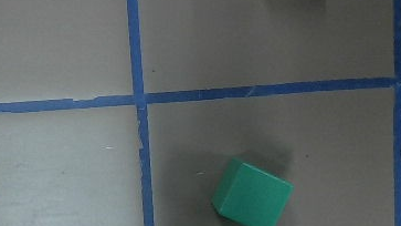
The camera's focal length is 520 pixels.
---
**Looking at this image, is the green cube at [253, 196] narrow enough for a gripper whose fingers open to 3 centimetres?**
nope

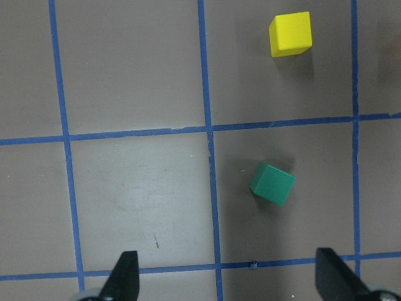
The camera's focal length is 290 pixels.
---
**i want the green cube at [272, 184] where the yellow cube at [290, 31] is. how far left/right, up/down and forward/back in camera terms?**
2.0 centimetres to the right; 22.0 centimetres up; 2.6 centimetres back

